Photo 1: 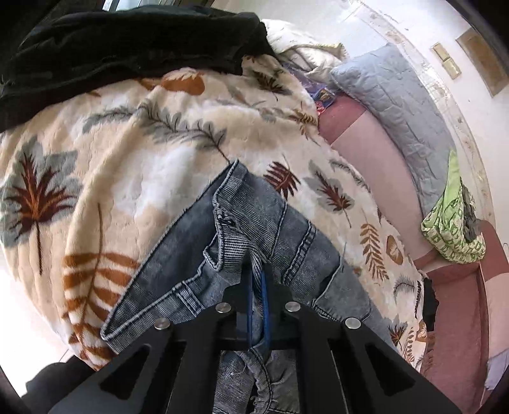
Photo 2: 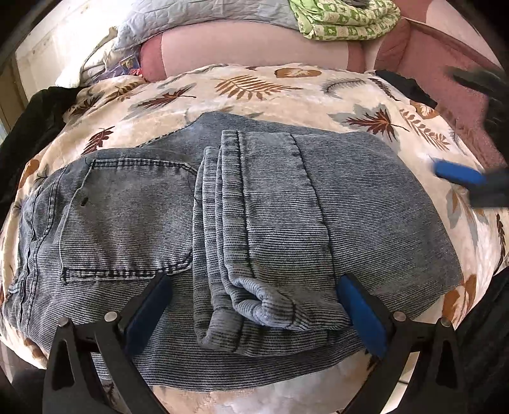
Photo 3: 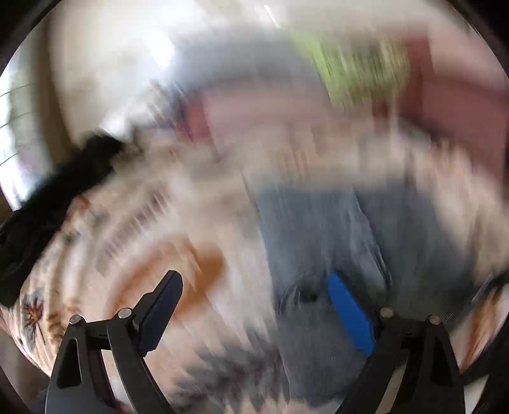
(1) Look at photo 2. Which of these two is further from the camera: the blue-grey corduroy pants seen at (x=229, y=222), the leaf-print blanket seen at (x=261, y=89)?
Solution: leaf-print blanket
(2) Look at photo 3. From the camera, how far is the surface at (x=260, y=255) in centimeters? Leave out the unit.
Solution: 21.0
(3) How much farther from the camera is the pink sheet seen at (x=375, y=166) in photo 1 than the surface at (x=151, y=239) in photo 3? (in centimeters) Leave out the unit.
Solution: 29.5
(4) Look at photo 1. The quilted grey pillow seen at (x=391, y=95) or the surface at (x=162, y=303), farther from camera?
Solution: quilted grey pillow seen at (x=391, y=95)
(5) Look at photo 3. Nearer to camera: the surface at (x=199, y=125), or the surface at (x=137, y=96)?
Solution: surface at (x=199, y=125)
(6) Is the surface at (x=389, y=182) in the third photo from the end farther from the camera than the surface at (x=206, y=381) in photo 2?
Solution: Yes
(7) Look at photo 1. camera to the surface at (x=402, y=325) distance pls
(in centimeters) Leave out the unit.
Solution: 35.9
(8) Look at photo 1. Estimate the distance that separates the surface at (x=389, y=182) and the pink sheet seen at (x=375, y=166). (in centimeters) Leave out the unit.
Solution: 8.0
